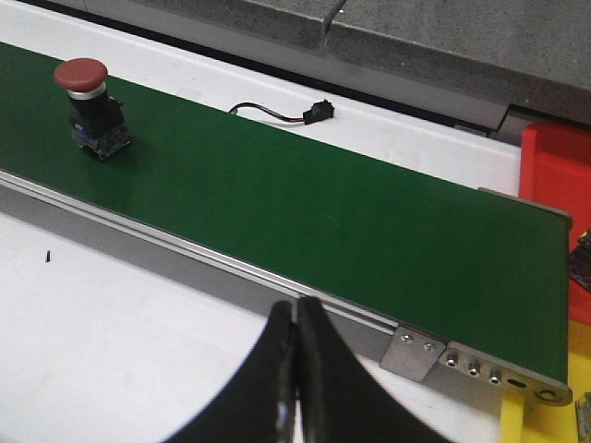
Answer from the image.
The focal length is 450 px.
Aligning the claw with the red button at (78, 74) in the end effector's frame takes 16cm to the left and 5cm up.
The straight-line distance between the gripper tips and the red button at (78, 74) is 30cm.
